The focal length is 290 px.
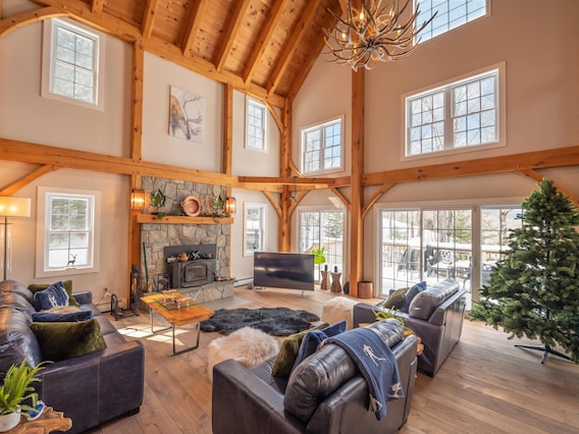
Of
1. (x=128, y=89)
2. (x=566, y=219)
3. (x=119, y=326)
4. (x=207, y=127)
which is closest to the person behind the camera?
(x=566, y=219)

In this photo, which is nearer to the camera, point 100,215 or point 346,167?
point 100,215

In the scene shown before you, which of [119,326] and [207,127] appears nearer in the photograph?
[119,326]

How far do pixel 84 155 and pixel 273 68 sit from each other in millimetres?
5096

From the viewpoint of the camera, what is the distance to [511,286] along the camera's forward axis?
12.3ft

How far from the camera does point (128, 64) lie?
5.55m

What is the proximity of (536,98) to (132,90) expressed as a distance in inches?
279

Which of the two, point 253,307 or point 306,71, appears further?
point 306,71

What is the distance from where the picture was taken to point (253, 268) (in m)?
7.55

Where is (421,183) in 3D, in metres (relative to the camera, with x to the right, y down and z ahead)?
(2.67, -0.67, 5.95)

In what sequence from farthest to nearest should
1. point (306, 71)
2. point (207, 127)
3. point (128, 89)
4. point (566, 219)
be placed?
1. point (306, 71)
2. point (207, 127)
3. point (128, 89)
4. point (566, 219)

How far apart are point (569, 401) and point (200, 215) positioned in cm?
624

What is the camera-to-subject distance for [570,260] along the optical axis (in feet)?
11.1

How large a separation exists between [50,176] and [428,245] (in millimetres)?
6918

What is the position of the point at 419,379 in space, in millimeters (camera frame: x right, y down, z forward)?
(1405, 1761, 3176)

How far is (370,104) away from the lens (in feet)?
22.0

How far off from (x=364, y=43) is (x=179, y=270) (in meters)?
5.03

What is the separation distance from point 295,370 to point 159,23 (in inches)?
270

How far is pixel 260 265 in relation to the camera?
6.95 m

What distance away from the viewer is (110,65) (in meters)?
5.33

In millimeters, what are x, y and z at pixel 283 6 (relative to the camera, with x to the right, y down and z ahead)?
(-127, -4607, 6366)

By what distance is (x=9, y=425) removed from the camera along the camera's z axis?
4.88ft

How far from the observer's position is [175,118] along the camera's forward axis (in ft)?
20.4
